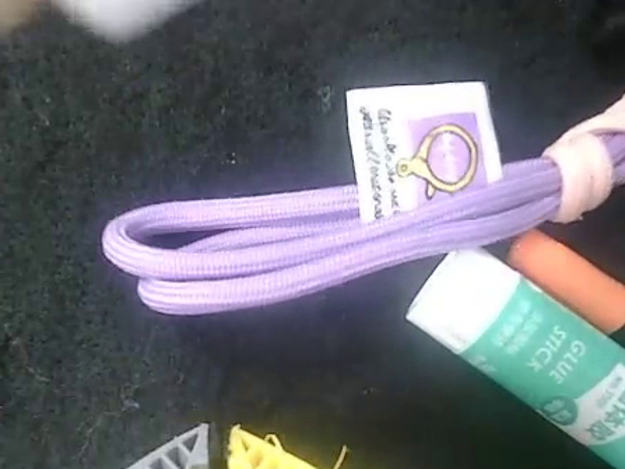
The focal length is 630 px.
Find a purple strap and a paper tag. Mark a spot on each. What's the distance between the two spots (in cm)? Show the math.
Purple strap: pixel (249, 258), depth ~ 13.1 cm
Paper tag: pixel (424, 139), depth ~ 13.8 cm
Offset across the image ~ 4.6 cm
Depth offset = 13.8 - 13.1 = 0.7 cm
Straight-line distance = sqrt(offset across the image**2 + depth offset**2) = sqrt(4.6**2 + 0.7**2) = 4.7 cm
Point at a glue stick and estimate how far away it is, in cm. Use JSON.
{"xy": [476, 304], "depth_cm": 12.5}
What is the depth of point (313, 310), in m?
0.15
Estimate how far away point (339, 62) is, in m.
0.15
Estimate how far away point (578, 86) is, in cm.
14.7
